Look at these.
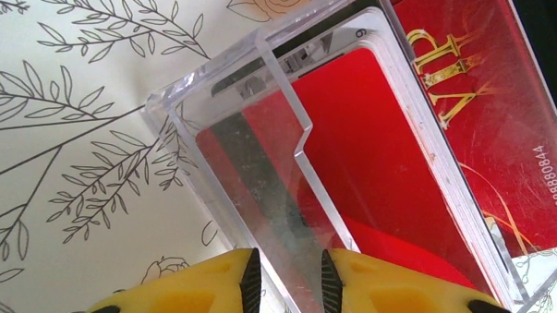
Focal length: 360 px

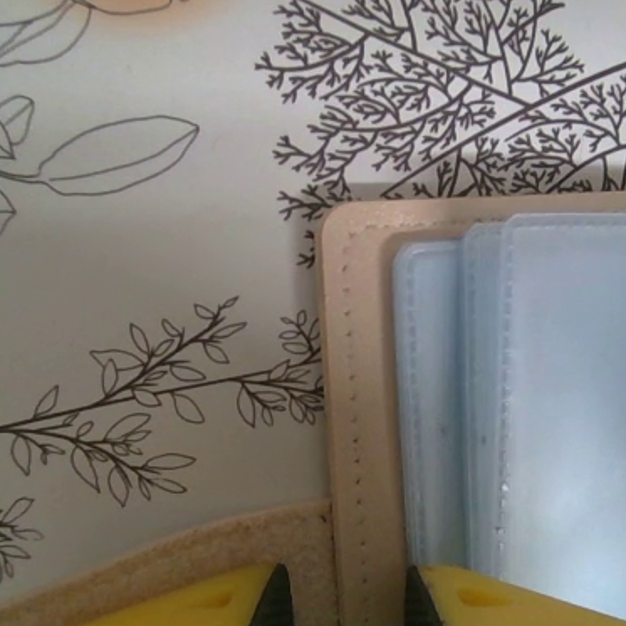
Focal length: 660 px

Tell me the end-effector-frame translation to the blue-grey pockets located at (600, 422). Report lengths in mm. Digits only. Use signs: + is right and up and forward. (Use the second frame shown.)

(+38, +20, +14)

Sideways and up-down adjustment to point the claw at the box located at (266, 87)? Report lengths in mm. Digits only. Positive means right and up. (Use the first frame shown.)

(-7, +44)

